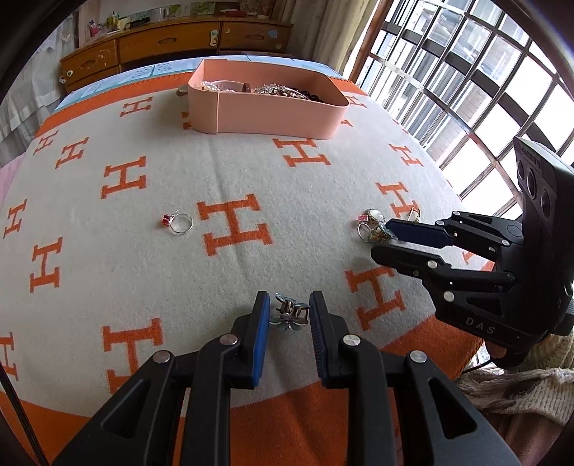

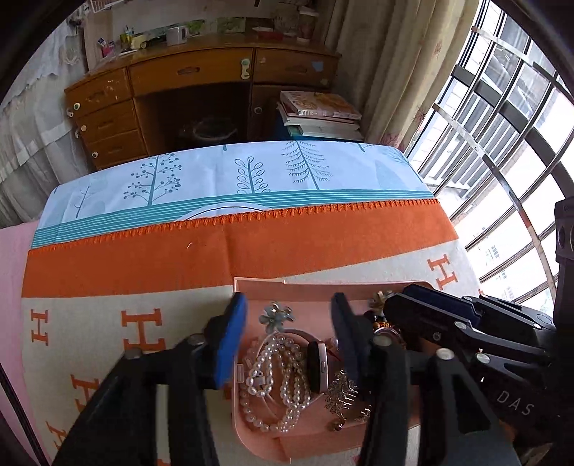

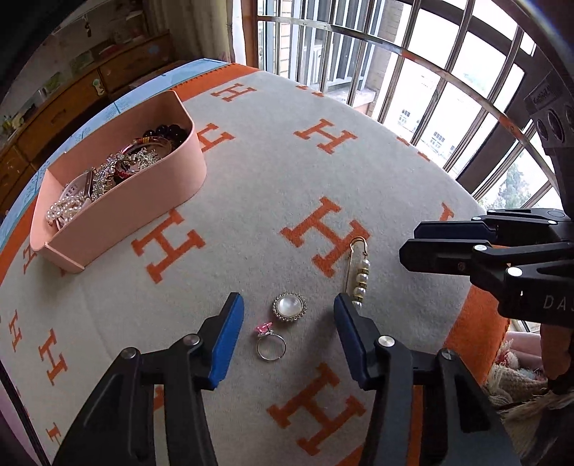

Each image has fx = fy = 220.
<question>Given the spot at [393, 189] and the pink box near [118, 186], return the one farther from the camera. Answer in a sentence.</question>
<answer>The more distant is the spot at [393, 189].</answer>
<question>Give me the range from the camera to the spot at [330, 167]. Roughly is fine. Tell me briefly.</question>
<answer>About 175 millimeters.</answer>
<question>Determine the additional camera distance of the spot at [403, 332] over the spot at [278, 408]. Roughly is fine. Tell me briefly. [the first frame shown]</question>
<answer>About 39 millimeters.</answer>
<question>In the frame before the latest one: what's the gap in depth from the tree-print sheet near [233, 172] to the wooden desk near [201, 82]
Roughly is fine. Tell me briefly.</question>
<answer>372 millimeters farther.</answer>
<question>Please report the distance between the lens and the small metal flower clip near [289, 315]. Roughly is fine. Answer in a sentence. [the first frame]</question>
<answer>I'd estimate 122 millimeters.</answer>
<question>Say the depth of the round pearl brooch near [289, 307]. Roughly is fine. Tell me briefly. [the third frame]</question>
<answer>Somewhere near 126 millimeters.</answer>
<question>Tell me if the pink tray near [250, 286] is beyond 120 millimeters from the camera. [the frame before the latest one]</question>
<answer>Yes.</answer>
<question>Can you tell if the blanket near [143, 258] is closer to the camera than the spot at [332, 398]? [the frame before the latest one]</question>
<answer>No.</answer>
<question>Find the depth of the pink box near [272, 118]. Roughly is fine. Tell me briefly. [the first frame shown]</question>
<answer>About 194 millimeters from the camera.</answer>
